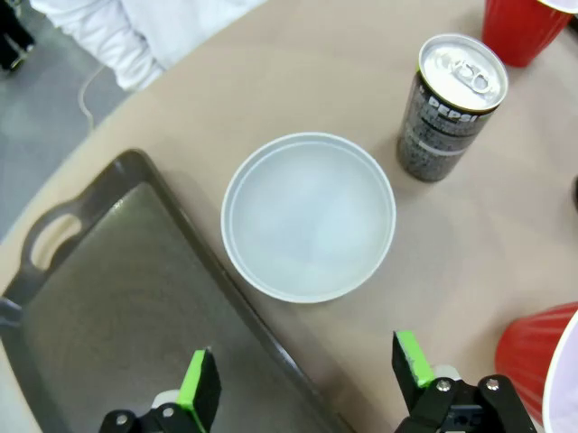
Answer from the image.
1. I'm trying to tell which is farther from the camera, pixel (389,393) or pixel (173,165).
Pixel (173,165).
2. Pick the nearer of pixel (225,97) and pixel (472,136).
Pixel (472,136).
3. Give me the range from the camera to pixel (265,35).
28.1 centimeters.
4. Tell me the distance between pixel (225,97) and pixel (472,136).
20.2 centimeters.
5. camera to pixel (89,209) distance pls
26.6 centimeters.
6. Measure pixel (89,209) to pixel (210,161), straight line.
12.5 centimeters.
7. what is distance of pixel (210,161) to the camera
26.2 centimeters.
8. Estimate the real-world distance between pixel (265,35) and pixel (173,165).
15.3 centimeters.
